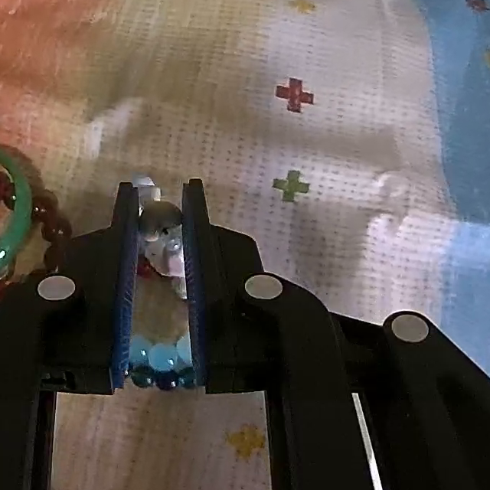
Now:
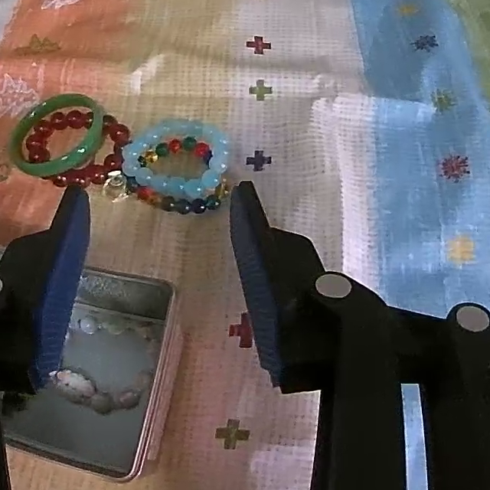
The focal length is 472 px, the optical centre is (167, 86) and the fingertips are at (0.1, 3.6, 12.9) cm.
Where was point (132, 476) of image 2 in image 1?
out of view
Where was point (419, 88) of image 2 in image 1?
out of view
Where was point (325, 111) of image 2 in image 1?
[384, 236]
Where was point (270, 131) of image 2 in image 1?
[297, 261]
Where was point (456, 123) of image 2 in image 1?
out of view
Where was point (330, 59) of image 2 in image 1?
[397, 134]
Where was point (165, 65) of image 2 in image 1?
[143, 118]
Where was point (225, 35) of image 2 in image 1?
[244, 70]
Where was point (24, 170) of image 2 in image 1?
out of view
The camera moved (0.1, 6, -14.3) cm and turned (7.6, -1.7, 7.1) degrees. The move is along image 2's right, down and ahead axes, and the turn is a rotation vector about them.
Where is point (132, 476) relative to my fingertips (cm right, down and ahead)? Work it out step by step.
Match in image 1: out of view, so can't triangulate
Depth: about 13.0 cm
Right of the camera: about -1.3 cm
Down from the camera: about 14.5 cm
From the fingertips = (right, down, depth) - fingertips = (-1.3, 14.5, 13.0) - (0.1, 3.6, 12.9) = (-1.4, 10.9, 0.1) cm
If I closed now, would that point be between the fingertips? no
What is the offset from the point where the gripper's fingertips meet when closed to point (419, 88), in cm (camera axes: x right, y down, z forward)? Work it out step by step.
Match in image 1: out of view, so can't triangulate
Depth: about 31.7 cm
Right of the camera: about 18.9 cm
Down from the camera: about 0.2 cm
From the fingertips = (right, down, depth) - fingertips = (18.9, 0.2, 31.7) - (0.1, 3.6, 12.9) = (18.8, -3.4, 18.8) cm
If I closed now, would that point be between the fingertips? no
